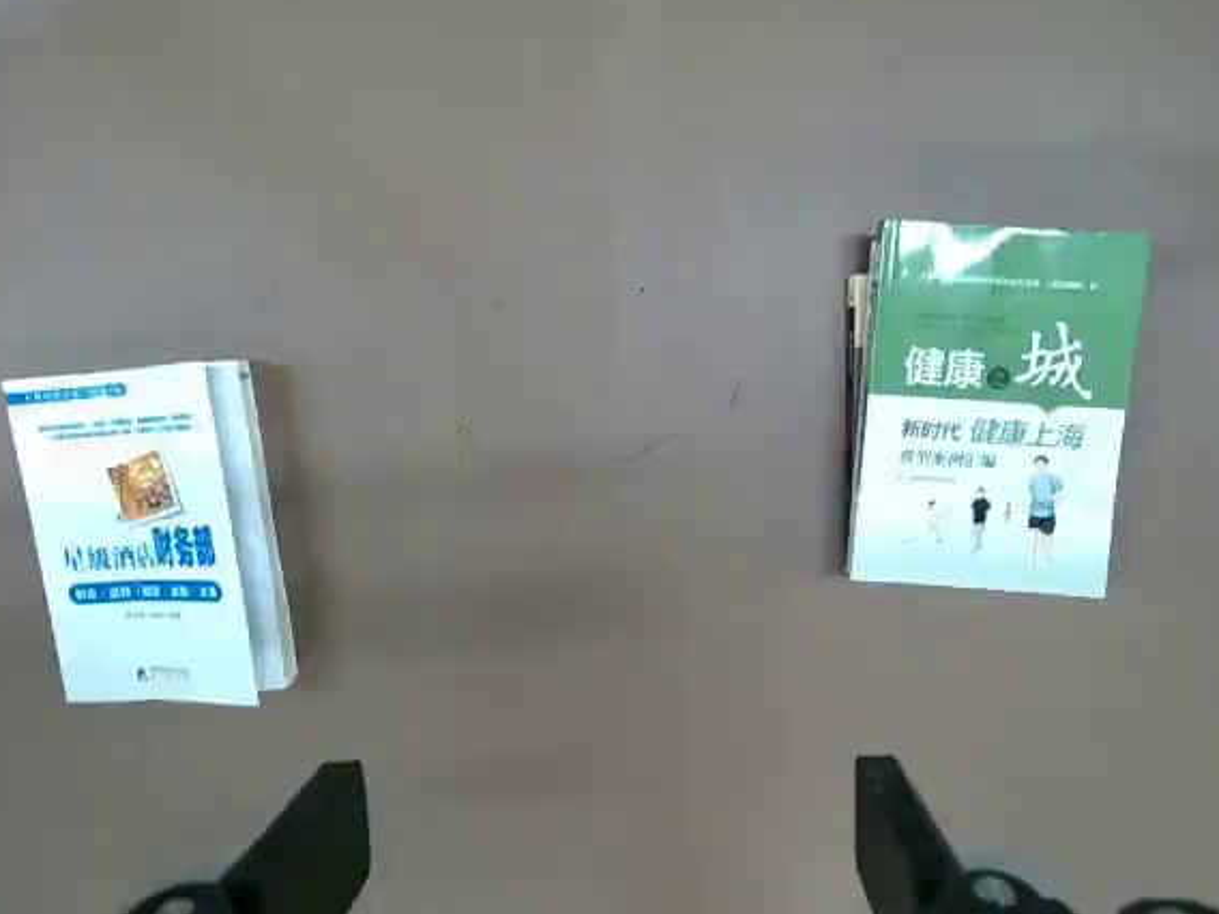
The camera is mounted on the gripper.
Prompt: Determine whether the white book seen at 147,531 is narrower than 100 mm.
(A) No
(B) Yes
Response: (A) No

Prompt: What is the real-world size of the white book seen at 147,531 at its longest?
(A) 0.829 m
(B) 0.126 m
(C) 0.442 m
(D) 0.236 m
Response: (D) 0.236 m

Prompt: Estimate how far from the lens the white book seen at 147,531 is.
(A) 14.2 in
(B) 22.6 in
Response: (B) 22.6 in

